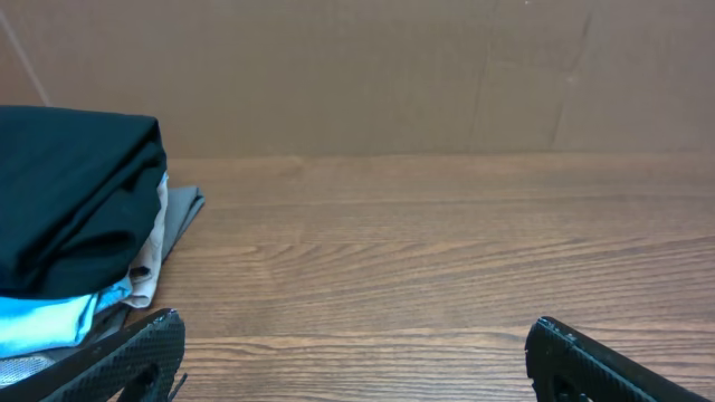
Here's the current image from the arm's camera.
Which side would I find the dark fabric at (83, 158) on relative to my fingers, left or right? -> left
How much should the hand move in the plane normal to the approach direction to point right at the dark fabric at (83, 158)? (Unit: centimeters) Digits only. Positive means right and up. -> (-24.0, -3.1)
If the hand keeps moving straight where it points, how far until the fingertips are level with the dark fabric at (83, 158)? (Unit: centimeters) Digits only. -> 22.7
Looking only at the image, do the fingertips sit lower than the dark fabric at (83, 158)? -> yes
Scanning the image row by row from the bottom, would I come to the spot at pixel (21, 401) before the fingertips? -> yes
